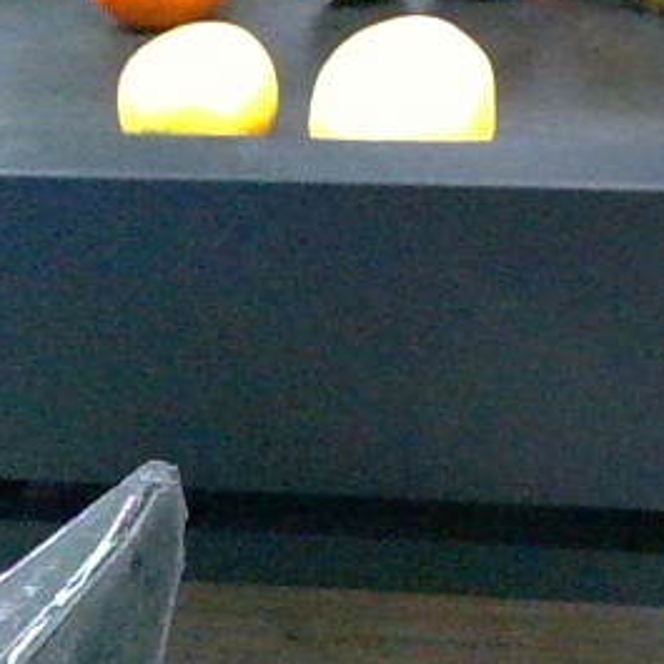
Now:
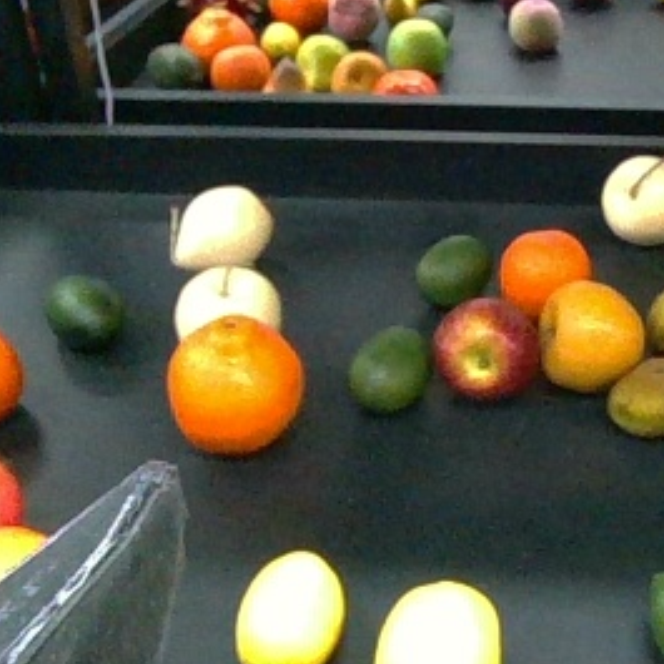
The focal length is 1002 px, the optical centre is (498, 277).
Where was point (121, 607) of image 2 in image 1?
on the gripper
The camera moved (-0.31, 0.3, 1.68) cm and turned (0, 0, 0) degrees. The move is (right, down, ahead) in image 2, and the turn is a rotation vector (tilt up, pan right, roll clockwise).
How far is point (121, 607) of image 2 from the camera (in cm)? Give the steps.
In image 1: it moves with the camera, so can't triangulate
Estimated depth ≈ 8.5 cm
